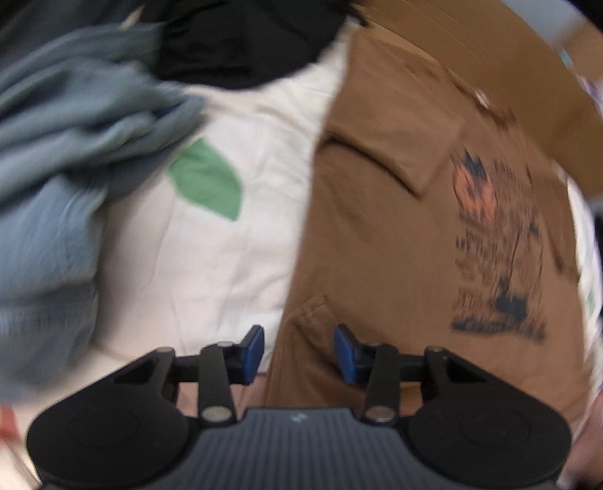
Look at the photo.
**Give me the depth of the point at x=84, y=202. Tell me briefly.**
The depth at the point at x=84, y=202 is 10.3 cm.

**How far away does the point at x=246, y=29 sit from the point where this was shot? Answer in a sentence.**
The camera's distance to the point at x=246, y=29 comes out to 20.0 cm.

**the point at x=231, y=37 vs the point at x=395, y=380, which is further away
Use a full sentence.**
Looking at the point at x=231, y=37 and the point at x=395, y=380, the one further back is the point at x=231, y=37.

**Measure the point at x=61, y=280 to the point at x=246, y=29, straight line. Use a full sentence.**
The distance separating the point at x=61, y=280 and the point at x=246, y=29 is roughly 26.7 cm.

**Check which of the point at x=61, y=280 and the point at x=441, y=146 is farther from the camera. Use a full sentence.**
In terms of distance to the camera, between the point at x=61, y=280 and the point at x=441, y=146 the larger belongs to the point at x=441, y=146.

**How far are the point at x=484, y=187 and the point at x=84, y=202 from each other? Use a full sentence.**
The estimated distance from the point at x=84, y=202 to the point at x=484, y=187 is 39.9 cm.

